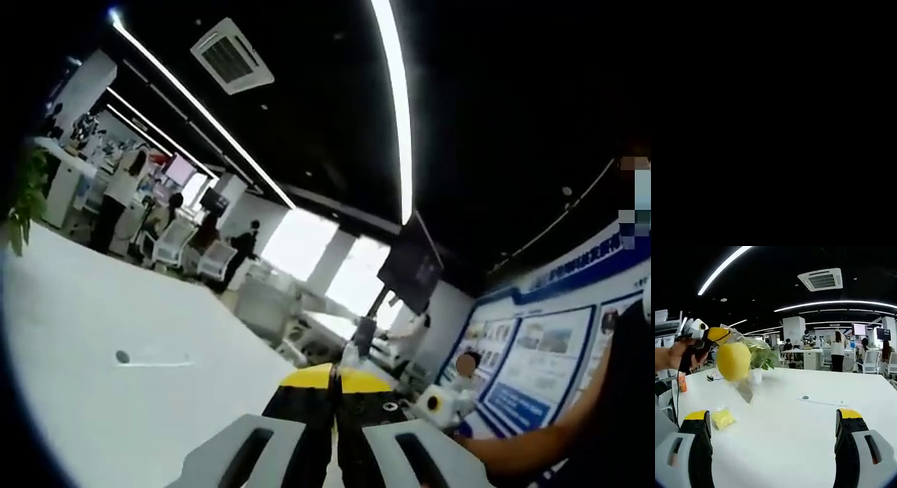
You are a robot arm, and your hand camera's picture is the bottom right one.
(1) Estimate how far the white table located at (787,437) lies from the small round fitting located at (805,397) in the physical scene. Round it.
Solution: Approx. 30 cm
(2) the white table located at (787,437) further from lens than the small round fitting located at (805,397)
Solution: No
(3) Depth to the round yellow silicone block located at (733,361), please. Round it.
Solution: Approx. 18 cm
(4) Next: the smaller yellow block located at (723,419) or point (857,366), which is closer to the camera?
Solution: The smaller yellow block located at (723,419)
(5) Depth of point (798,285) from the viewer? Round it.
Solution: Approx. 223 cm
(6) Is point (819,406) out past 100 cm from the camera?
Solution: No
